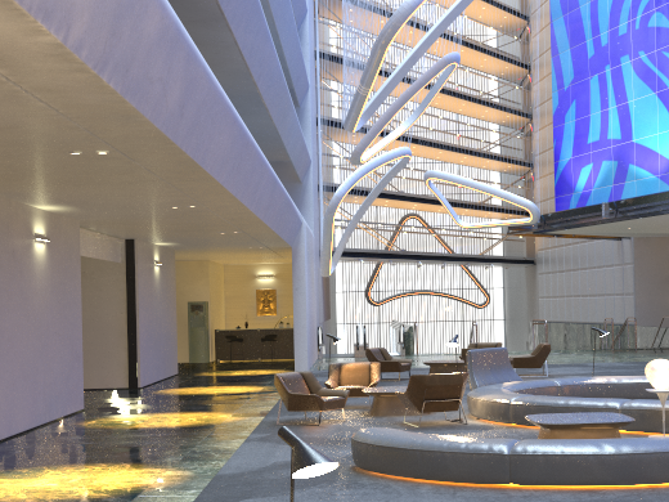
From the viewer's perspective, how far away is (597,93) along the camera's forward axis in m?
38.3

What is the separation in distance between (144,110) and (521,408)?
308 inches

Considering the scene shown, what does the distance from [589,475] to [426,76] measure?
2050cm

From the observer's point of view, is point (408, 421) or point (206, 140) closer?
point (206, 140)

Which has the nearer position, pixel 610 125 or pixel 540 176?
pixel 610 125

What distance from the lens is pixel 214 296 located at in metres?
40.1

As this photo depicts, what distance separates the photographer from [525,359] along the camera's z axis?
2627 cm

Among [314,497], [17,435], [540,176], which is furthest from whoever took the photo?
[540,176]

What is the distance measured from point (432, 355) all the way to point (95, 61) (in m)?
31.5

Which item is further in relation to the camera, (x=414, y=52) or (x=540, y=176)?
(x=540, y=176)

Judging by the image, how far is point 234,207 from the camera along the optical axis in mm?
19227

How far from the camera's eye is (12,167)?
13.4 metres

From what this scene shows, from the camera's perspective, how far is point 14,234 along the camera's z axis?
17.1 metres

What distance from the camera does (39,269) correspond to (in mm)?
18302

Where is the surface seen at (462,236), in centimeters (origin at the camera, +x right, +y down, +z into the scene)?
(605, -69, 5366)

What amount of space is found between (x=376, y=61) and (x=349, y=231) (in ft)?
40.5

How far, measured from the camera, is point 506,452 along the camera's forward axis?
10571 millimetres

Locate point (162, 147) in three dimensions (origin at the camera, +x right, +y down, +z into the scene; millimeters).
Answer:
(-1777, -1070, 11978)

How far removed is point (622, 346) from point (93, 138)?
38.8 m

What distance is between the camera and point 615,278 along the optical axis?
47.7 meters

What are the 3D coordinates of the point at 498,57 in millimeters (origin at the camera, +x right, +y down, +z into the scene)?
(8256, -9713, 57414)

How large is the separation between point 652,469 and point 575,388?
879 centimetres

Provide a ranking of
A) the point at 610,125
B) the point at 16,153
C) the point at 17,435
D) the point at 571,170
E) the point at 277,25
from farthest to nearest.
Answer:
the point at 571,170
the point at 610,125
the point at 277,25
the point at 17,435
the point at 16,153
